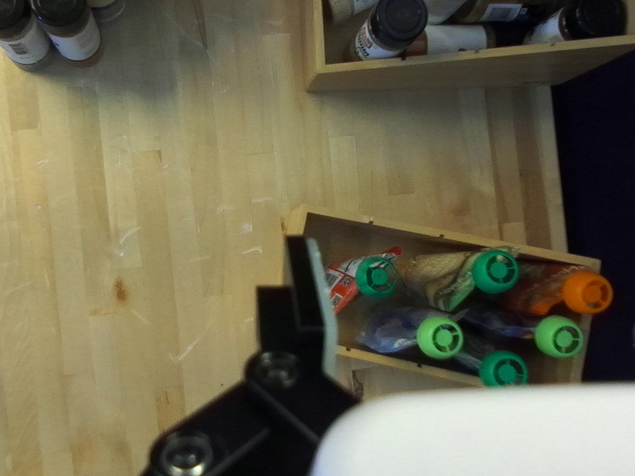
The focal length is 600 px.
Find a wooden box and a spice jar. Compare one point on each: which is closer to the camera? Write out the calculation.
Wooden box: at (449, 67), depth ≈ 54.7 cm
Spice jar: at (58, 0), depth ≈ 48.0 cm
Compare the depths: 48.0 < 54.7
Answer: spice jar
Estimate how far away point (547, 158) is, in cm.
62.9
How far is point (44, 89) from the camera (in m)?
0.587
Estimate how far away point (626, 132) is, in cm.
74.0
